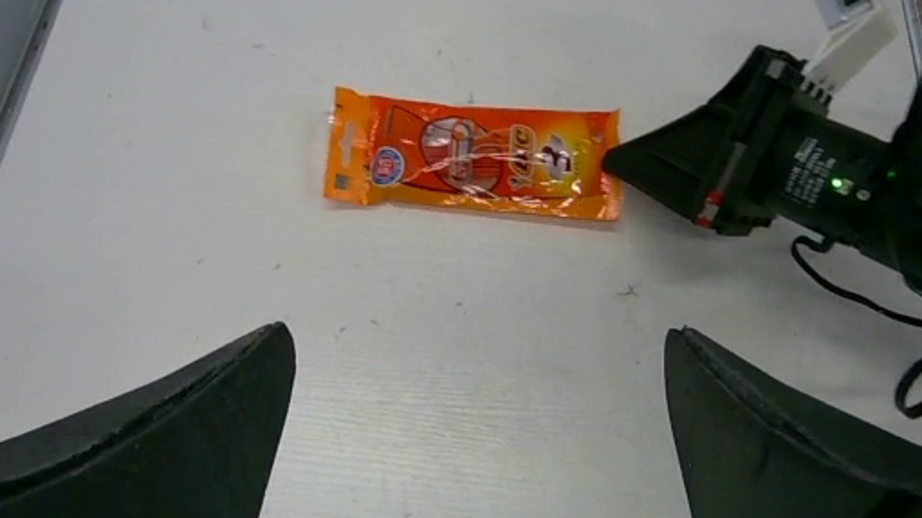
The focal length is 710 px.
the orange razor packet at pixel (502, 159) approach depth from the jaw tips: 25.5 centimetres
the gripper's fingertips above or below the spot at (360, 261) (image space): below
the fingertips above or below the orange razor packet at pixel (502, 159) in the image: below
